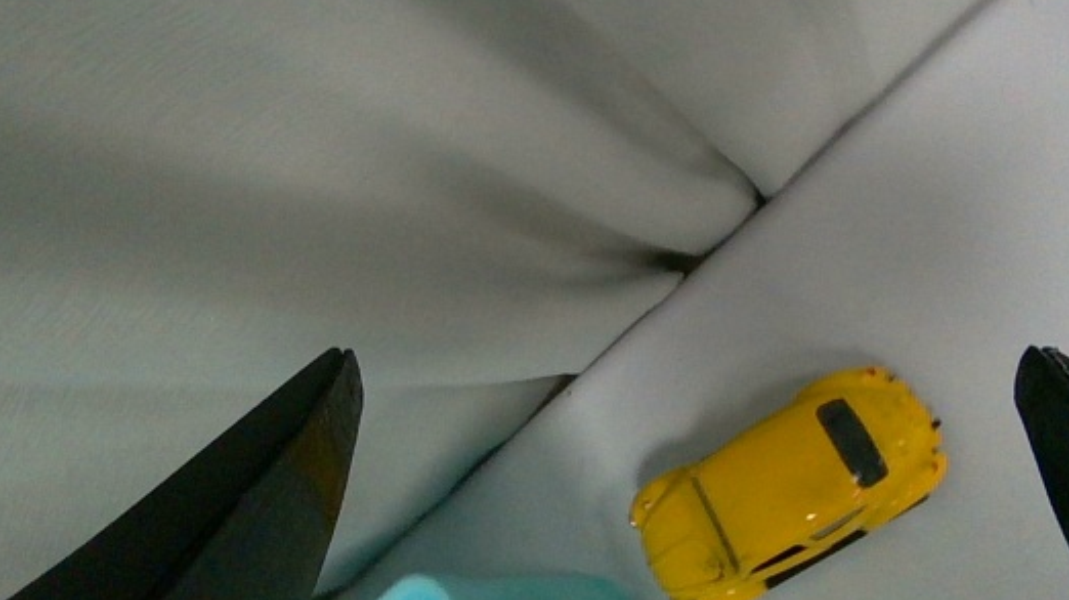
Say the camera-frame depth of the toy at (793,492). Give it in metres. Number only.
0.238
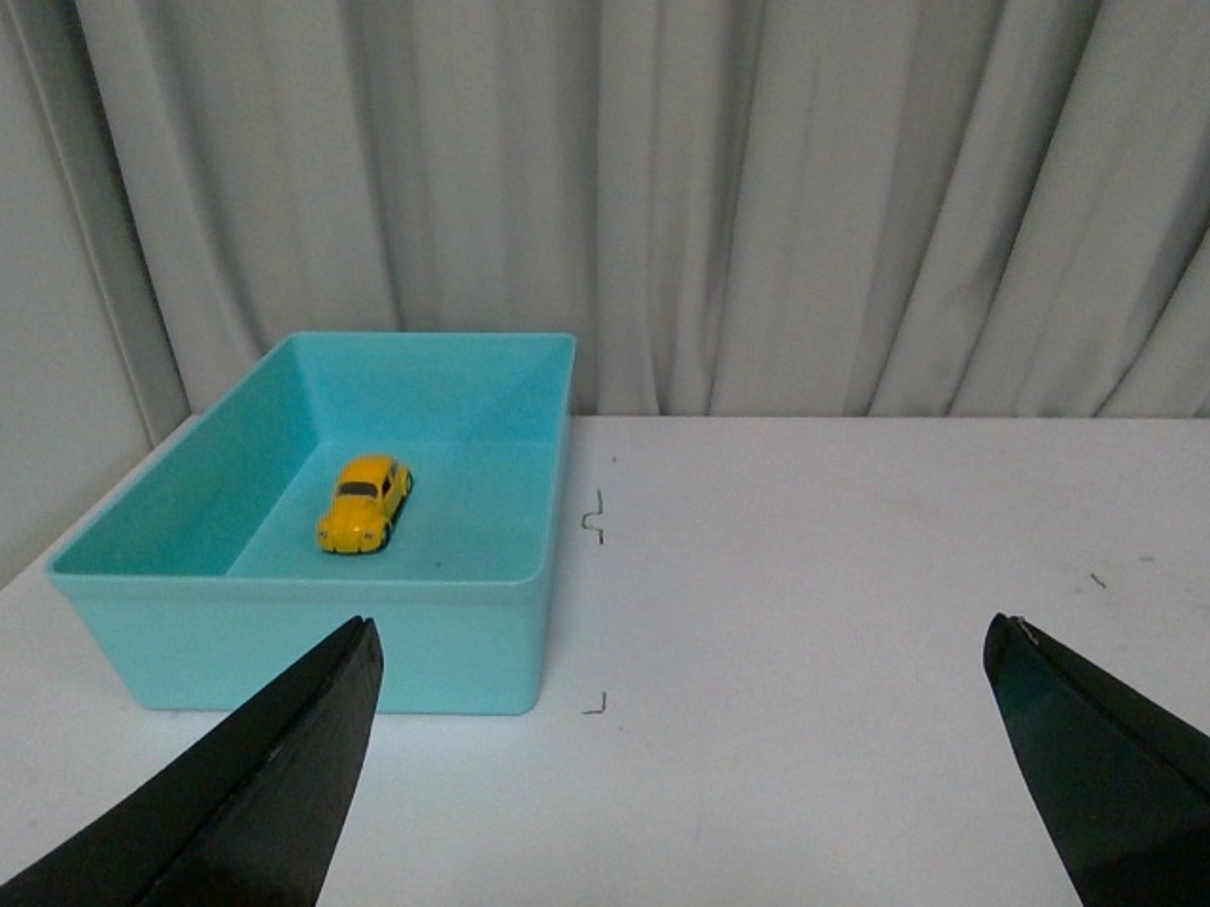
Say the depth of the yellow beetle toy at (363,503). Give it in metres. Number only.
0.516
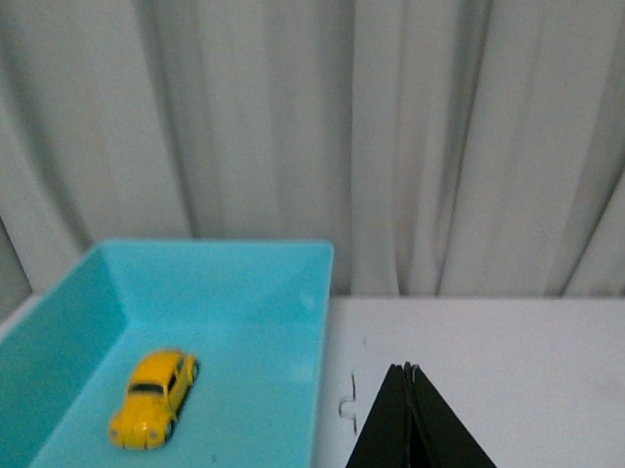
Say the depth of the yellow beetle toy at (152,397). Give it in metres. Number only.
0.393
